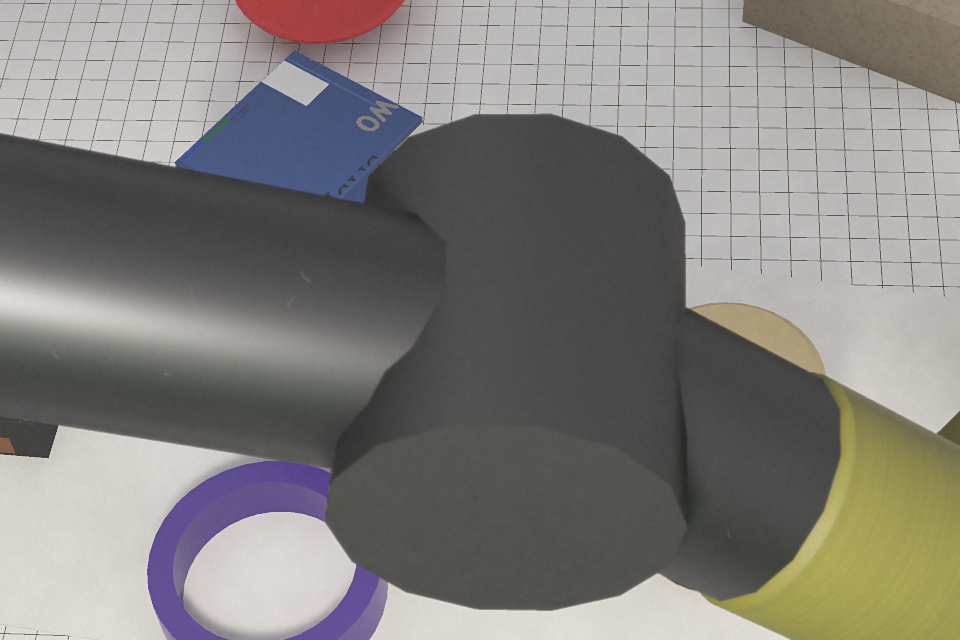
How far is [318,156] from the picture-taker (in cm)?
80.4

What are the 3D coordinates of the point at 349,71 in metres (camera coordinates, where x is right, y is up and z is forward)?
(-0.067, 0.127, 1.021)

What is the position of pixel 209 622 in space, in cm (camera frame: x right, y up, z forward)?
(-11.3, -12.6, 83.3)

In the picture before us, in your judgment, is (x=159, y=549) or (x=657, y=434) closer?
(x=657, y=434)

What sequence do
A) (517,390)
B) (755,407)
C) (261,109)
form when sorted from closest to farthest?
(517,390) → (755,407) → (261,109)

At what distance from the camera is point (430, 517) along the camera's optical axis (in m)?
0.42

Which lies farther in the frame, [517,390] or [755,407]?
[755,407]

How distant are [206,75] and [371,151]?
0.815ft

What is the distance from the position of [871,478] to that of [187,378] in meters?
0.16

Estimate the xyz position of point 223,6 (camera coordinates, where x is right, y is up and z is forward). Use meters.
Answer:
(-0.135, 0.165, 1.055)

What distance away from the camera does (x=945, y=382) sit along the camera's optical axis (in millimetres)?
884

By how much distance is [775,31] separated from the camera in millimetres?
1017

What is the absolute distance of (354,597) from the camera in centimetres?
80.9

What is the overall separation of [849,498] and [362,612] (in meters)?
0.39

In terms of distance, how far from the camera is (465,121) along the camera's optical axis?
0.44 m

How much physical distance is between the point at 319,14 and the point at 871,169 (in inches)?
11.65

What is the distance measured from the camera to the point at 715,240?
94.2 centimetres

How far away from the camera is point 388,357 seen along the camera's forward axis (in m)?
0.41

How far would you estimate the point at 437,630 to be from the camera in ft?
2.71

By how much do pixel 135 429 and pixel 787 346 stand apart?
0.40 m

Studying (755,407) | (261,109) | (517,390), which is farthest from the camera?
(261,109)

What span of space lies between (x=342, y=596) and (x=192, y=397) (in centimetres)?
44.7

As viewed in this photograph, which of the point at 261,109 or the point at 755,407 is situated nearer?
the point at 755,407
